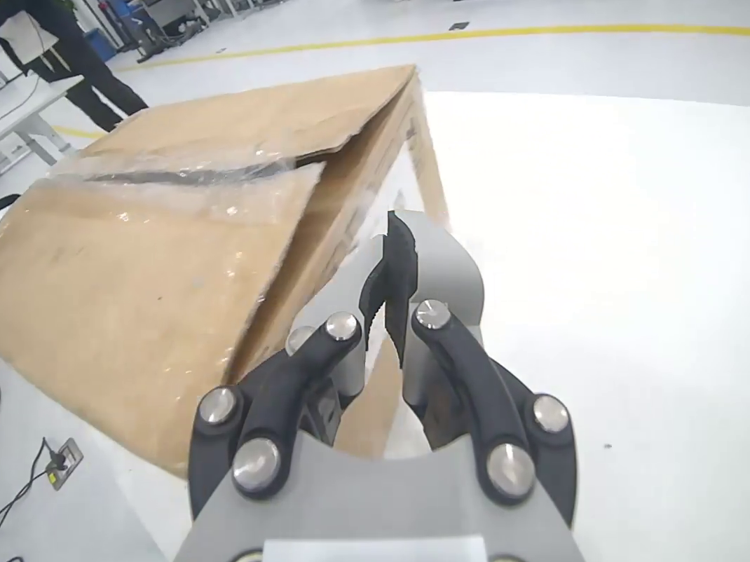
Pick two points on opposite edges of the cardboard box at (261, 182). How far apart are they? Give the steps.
Actual span ≈ 24.7 cm
Edge pixels: (43, 390), (381, 69)
Span in pixels = √((381 - 43)² + (390 - 69)²) = 466 px
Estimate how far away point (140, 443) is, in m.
0.11
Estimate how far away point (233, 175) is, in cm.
18.0
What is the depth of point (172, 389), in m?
0.12
